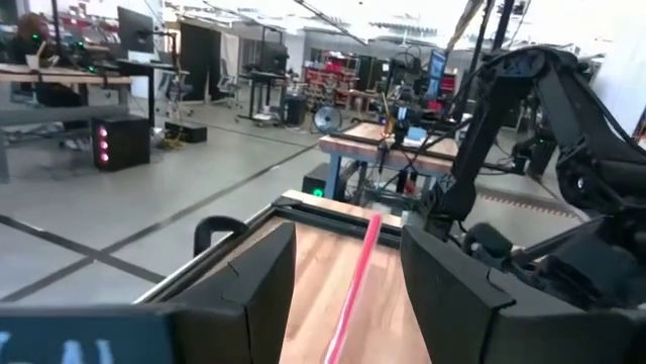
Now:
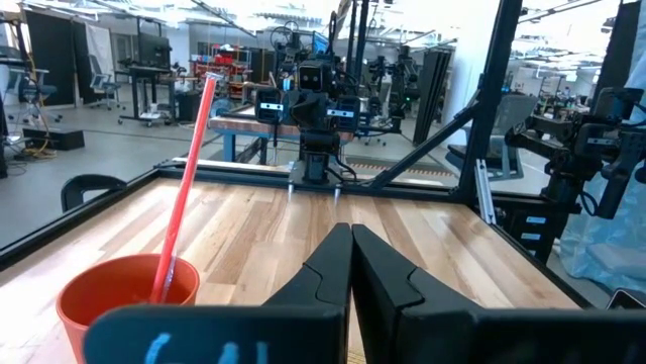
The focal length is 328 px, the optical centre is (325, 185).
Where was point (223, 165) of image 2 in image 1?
[335, 209]
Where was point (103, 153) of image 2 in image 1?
[221, 149]
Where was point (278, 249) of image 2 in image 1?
[395, 345]
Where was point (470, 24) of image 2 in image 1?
[627, 36]
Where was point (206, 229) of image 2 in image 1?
[320, 298]
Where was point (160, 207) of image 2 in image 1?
hidden
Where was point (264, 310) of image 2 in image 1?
on the gripper
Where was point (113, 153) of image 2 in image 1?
[228, 148]
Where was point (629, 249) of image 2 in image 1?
out of view
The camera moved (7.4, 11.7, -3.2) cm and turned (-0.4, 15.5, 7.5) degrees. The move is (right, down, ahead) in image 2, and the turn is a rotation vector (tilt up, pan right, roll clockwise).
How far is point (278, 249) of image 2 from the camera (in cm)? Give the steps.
In image 1: (395, 345)
Lens distortion: small
Without the rotation = (395, 345) rotated by (0.4, -15.5, -7.5) degrees = (325, 333)
Disparity in y = 333 - 249 = 84 px
Pixels from centre = 333 - 185 = 148 px
Depth = (focal length × move down - pixels from centre × move ahead) / disparity = (328 × 11.7 - 148 × (-3.2)) / 84 = (3837.6 - (-473.6)) / 84 = 4311.2 / 84 = 51.3 cm
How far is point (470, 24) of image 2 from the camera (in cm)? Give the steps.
In image 1: (627, 36)
Lens distortion: small
Without the rotation = (627, 36) rotated by (0.4, -15.5, -7.5) degrees = (477, 32)
Disparity in y = 32 - 24 = 8 px, too small to triangulate
Depth by eye ≈ 441.0 cm
